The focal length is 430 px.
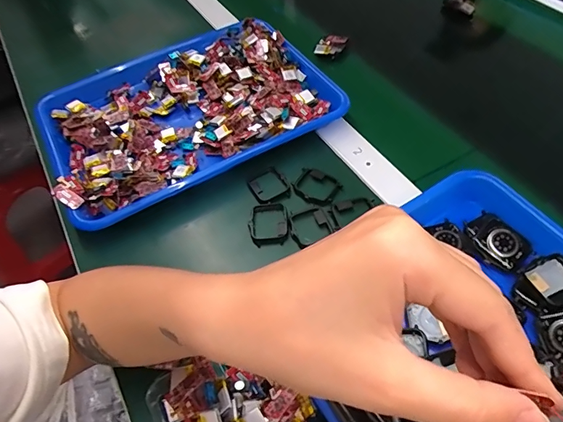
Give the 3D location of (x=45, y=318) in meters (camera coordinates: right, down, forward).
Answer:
(-0.155, 0.071, 0.282)

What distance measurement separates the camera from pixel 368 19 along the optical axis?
1.19 meters

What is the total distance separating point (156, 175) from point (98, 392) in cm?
59.5

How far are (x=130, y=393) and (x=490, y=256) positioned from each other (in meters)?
0.31

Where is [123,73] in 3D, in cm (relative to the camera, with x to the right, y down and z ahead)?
(-22.9, -19.9, 61.7)

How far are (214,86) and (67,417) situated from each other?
702 millimetres

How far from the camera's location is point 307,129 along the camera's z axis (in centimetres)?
48.0

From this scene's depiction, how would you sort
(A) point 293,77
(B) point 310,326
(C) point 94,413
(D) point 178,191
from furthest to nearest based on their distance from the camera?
(C) point 94,413
(A) point 293,77
(D) point 178,191
(B) point 310,326

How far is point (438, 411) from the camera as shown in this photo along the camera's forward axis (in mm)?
141

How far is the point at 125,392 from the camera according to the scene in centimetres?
33.9

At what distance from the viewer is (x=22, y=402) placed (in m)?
0.26

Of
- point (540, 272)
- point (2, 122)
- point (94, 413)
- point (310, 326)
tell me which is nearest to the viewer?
point (310, 326)

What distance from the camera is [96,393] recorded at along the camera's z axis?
850 millimetres

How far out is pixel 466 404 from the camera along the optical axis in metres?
0.14

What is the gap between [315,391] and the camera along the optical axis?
0.16m

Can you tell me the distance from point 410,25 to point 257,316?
1.28 meters

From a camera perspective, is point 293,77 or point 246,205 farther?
point 293,77

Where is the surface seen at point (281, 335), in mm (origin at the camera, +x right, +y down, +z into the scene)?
(0, 45, 155)

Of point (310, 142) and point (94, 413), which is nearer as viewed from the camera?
point (310, 142)

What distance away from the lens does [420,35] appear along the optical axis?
1.28 meters

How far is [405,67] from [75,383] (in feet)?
4.00

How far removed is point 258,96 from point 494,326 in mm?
430

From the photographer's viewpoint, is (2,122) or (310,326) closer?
(310,326)
